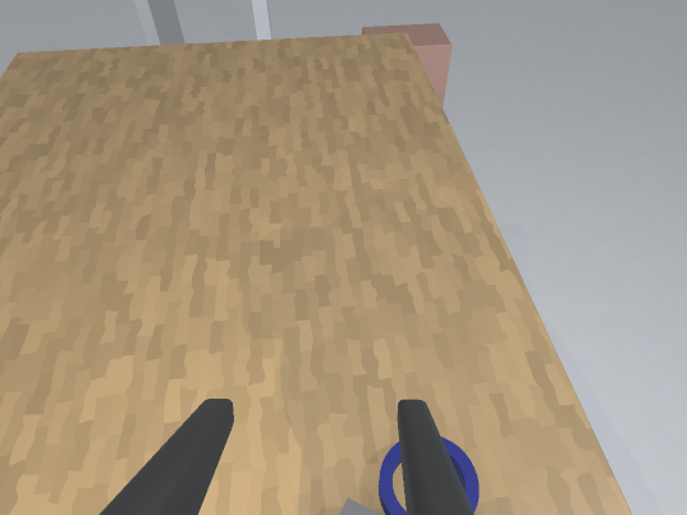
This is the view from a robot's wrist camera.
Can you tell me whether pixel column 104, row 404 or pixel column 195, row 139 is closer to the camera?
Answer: pixel column 104, row 404
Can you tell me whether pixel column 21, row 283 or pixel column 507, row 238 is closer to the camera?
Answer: pixel column 21, row 283
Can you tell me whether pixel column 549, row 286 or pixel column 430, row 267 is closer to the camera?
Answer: pixel column 430, row 267
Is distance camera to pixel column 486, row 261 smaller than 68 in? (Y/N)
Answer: Y
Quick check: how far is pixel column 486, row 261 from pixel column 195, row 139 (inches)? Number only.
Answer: 23.6
